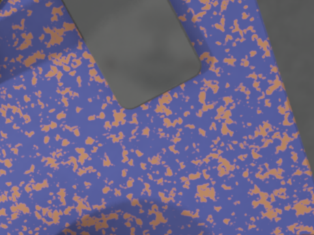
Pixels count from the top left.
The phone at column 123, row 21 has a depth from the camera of 36 centimetres.
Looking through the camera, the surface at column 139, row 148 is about 39 centimetres away.
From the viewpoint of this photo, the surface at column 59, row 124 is 39 centimetres away.
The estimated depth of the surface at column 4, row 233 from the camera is 41 centimetres.
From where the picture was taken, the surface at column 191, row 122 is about 39 centimetres away.
